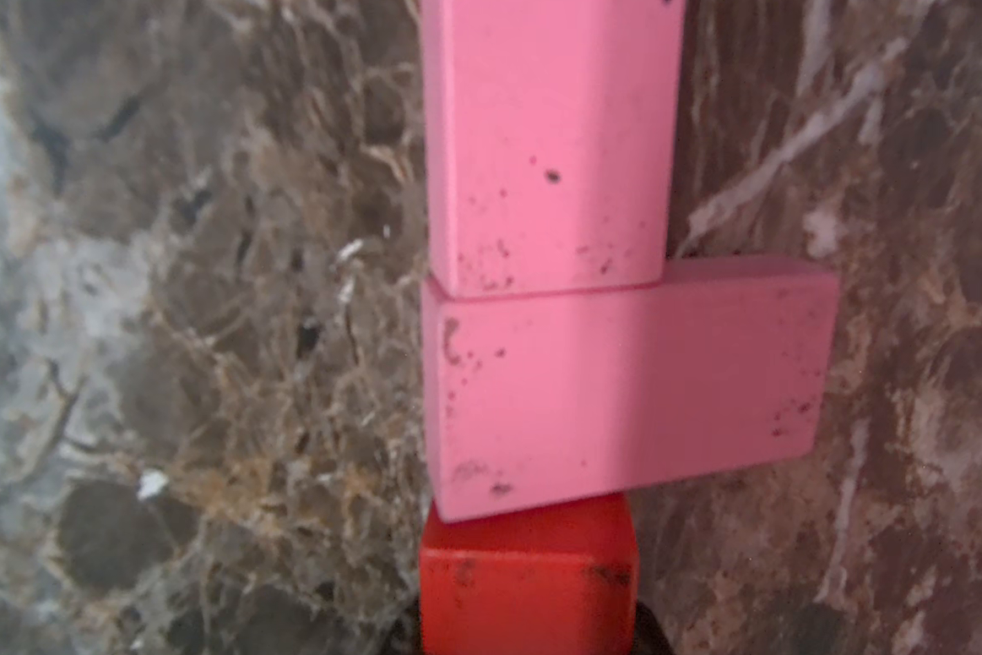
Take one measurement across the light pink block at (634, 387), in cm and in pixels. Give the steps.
Physical size ≈ 2.8 cm
Opposite edges: (627, 288), (641, 486)
Size in pixels = sqrt((641 - 627)^2 + (486 - 288)^2) = 198 px
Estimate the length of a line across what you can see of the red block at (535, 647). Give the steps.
Physical size ≈ 2.9 cm
Opposite edges: (422, 647), (631, 647)
Size in pixels = 631 - 422 = 209 px
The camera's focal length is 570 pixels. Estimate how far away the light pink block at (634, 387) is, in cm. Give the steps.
Distance = focal length * physical size / size in pixels = 570 * 2.8 / 198 = 8.1 cm
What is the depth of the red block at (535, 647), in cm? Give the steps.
Distance = focal length * physical size / size in pixels = 570 * 2.9 / 209 = 7.9 cm
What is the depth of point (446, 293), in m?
0.070
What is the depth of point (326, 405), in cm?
8.2
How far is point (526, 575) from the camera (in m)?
0.075
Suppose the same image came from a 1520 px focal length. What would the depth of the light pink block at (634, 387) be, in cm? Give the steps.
Distance = focal length * physical size / size in pixels = 1520 * 2.8 / 198 = 21.5 cm
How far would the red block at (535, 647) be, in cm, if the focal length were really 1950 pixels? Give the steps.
Distance = focal length * physical size / size in pixels = 1950 * 2.9 / 209 = 27.1 cm
